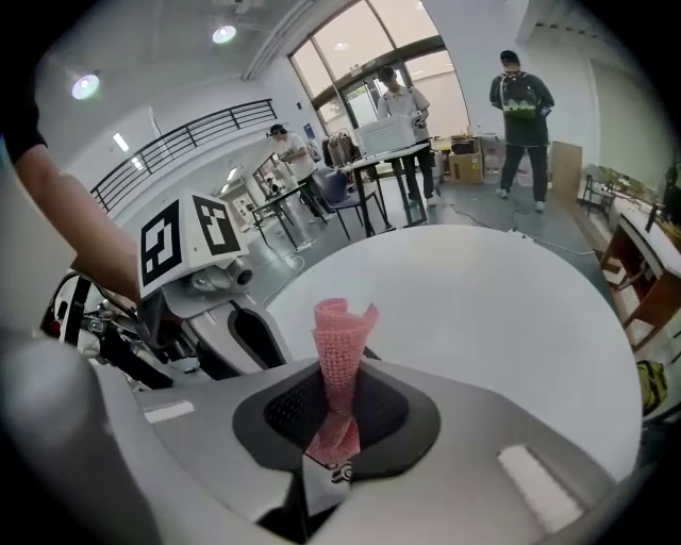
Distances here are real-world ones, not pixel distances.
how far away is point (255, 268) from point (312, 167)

1.82 m

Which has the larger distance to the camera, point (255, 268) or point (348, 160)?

point (348, 160)

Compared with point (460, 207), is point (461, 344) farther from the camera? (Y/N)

N

